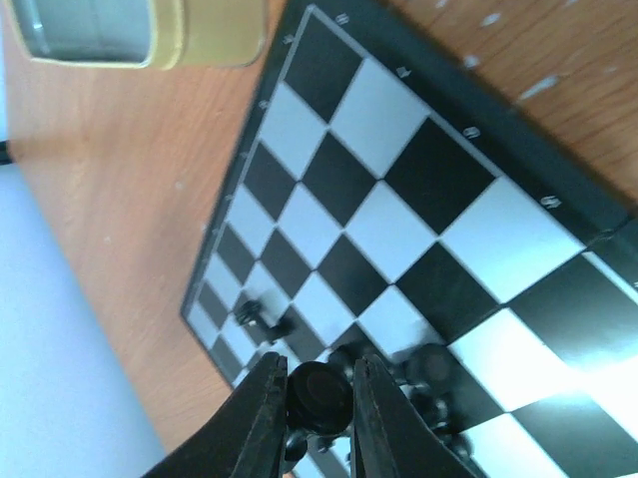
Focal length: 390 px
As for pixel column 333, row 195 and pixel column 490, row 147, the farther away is pixel column 333, row 195.
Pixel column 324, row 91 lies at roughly 16cm from the camera.
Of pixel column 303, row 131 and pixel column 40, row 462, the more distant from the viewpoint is pixel column 40, row 462.
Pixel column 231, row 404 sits 6cm from the camera.
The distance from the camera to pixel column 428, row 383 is 15cm.
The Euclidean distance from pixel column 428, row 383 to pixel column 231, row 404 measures 10cm.
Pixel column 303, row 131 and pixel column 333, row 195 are 3cm apart.
